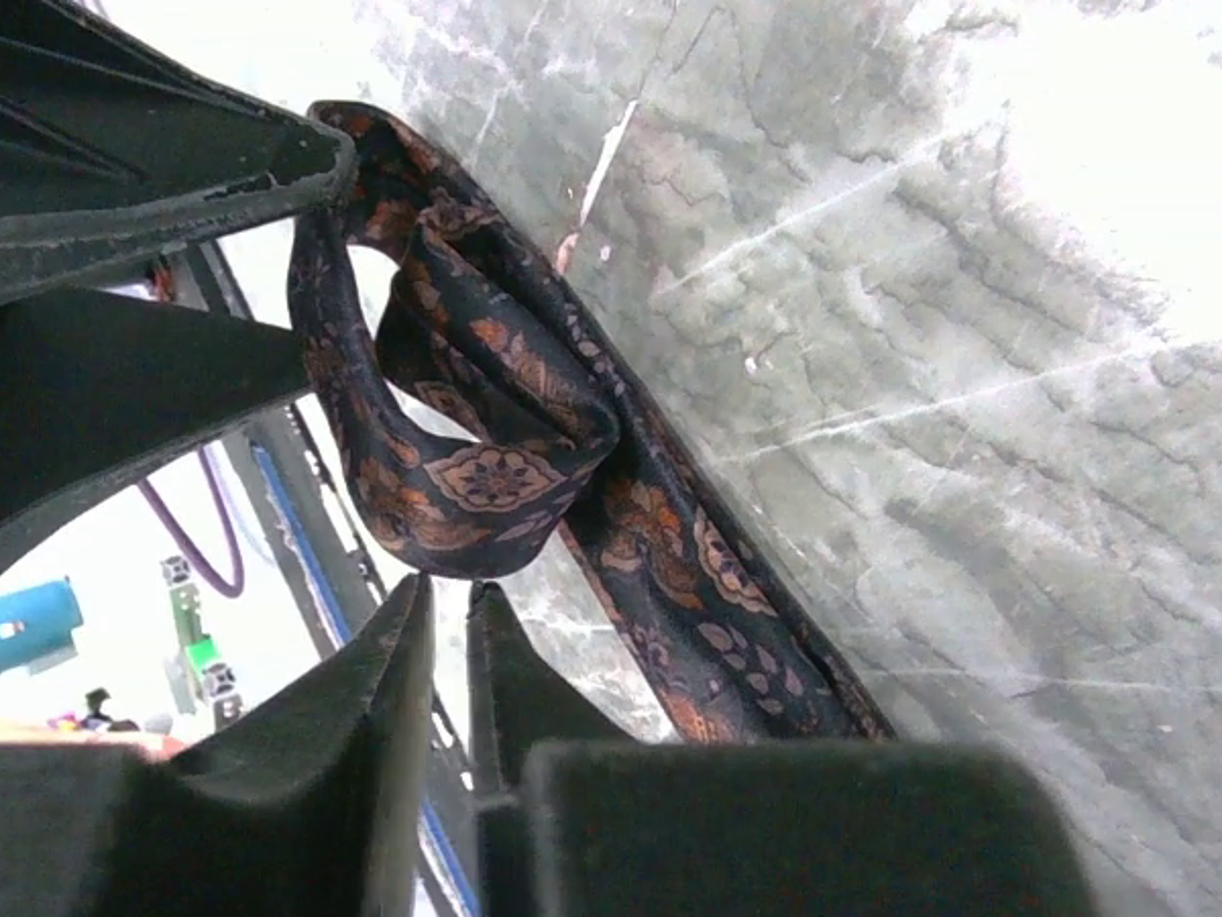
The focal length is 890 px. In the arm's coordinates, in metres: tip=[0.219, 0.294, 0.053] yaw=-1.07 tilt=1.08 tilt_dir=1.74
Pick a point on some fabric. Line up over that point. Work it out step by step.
Fabric: pixel (577, 469)
Spot straight below the gripper: (501, 576)
Gap right in the picture ≈ -0.001 m
Gap up in the picture ≈ 0.017 m
Picture right, in the arm's axes = (cos(yaw), sin(yaw)) = (cos(-1.07), sin(-1.07)) = (0.480, -0.877)
Picture up, in the arm's axes = (-sin(yaw), cos(yaw)) = (0.877, 0.480)
Move = gap right × picture right + gap up × picture up = -0.001 × (0.480, -0.877) + 0.017 × (0.877, 0.480) = (0.014, 0.009) m
New position = tip + move = (0.219, 0.294) + (0.014, 0.009) = (0.233, 0.303) m
Distance to move = √(0.014² + 0.009²) = 0.017 m
Lined up before moving (within 0.02 m)? 0.017 < 0.02, so yes
